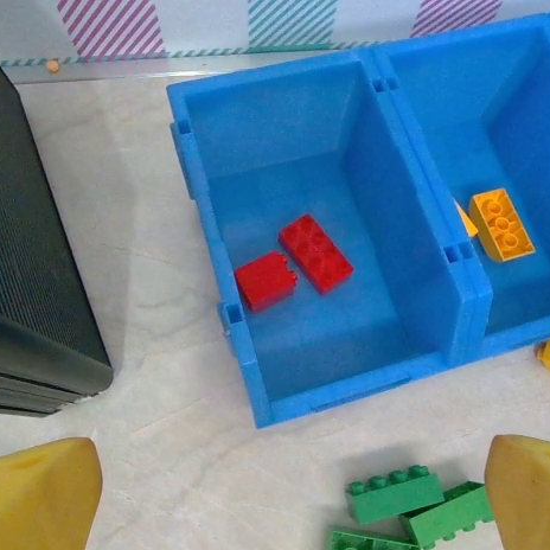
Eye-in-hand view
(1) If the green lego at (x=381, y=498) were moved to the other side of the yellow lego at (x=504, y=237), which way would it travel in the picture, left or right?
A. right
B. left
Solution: A.
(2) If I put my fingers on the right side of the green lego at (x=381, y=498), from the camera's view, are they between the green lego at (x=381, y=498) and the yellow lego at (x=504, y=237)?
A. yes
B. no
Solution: A.
